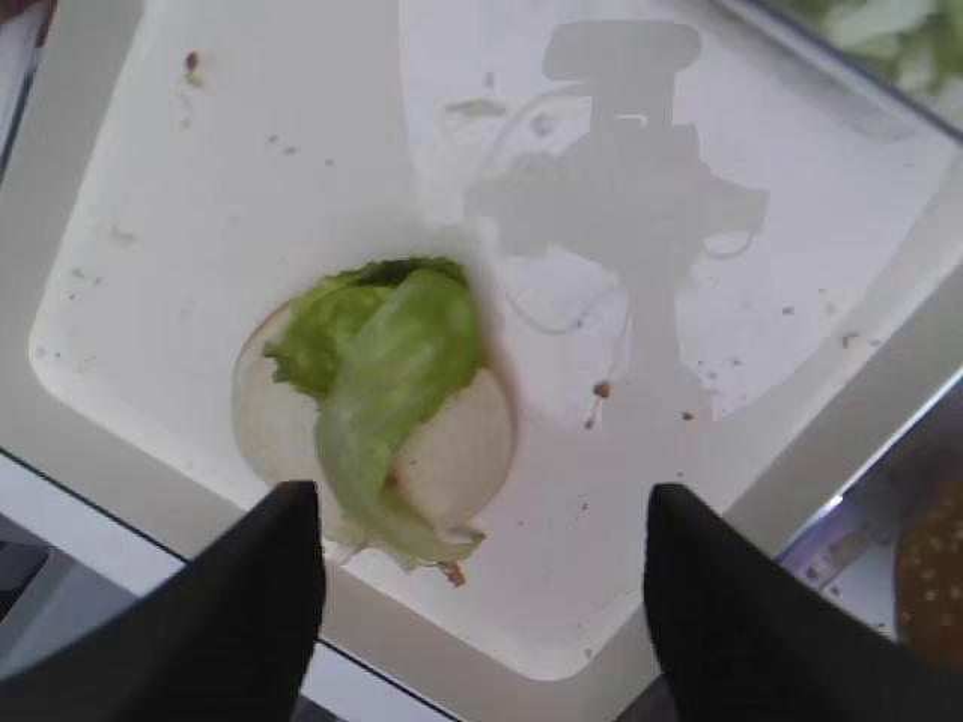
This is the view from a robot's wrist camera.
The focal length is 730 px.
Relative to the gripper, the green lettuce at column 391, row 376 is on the left.
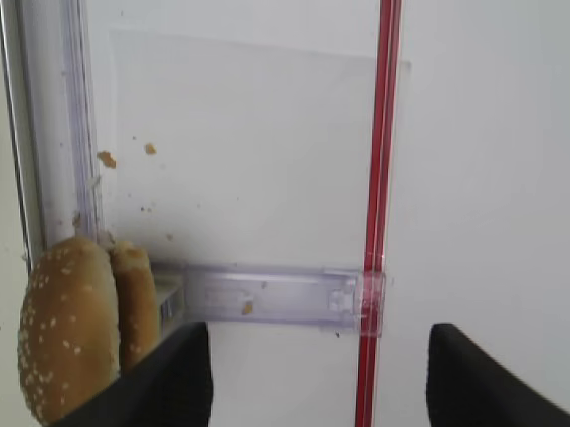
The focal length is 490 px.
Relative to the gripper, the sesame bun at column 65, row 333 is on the left.
